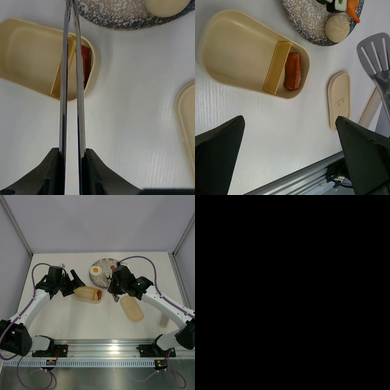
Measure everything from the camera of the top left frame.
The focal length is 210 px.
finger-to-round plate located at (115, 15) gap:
24.8 centimetres.
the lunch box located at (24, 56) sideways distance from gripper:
8.9 centimetres left.
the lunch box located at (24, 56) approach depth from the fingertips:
26.2 centimetres.
